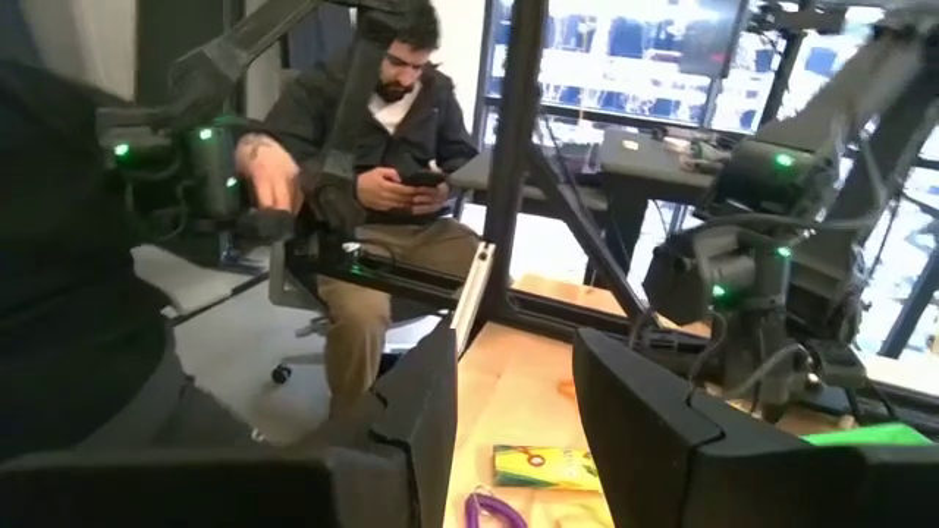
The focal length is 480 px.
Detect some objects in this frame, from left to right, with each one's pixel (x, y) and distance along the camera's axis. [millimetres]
- office chair: [286, 289]; 1410 mm
- yellow crayon box: [559, 468]; 392 mm
- office chair: [570, 96]; 3390 mm
- office chair: [609, 100]; 3333 mm
- office chair: [627, 35]; 3156 mm

